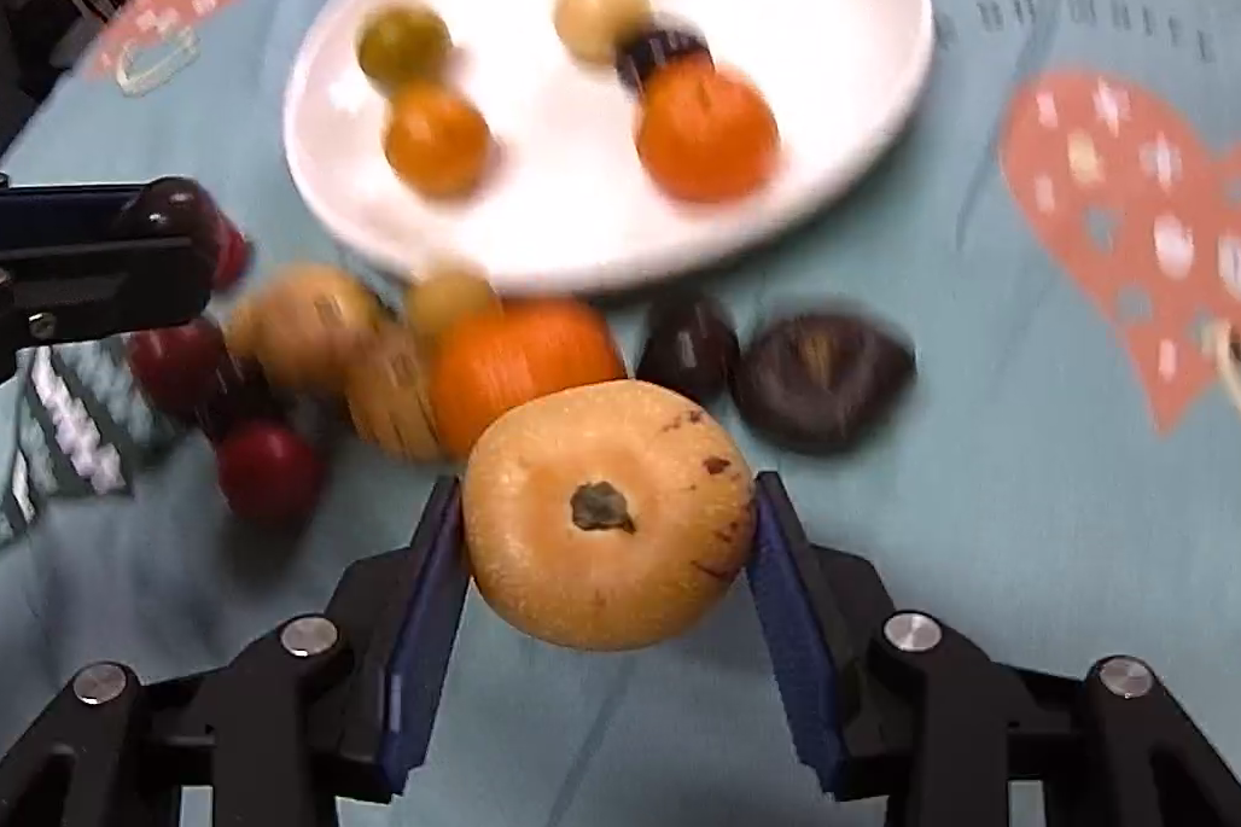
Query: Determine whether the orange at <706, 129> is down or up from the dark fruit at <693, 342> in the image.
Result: up
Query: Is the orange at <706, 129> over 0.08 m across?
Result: No
